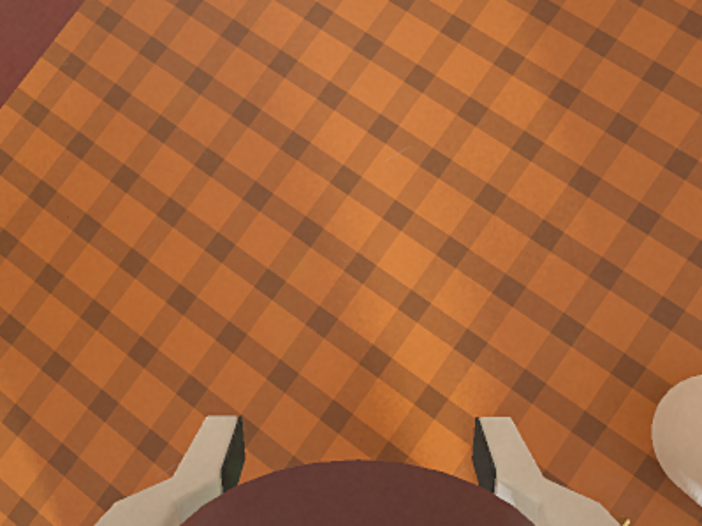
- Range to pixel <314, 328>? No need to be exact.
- 0.27 m.
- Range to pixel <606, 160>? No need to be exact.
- 0.27 m.
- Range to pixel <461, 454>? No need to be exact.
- 0.26 m.
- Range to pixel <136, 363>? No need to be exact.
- 0.28 m.
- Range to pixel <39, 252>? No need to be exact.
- 0.30 m.
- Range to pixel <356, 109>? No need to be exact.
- 0.29 m.
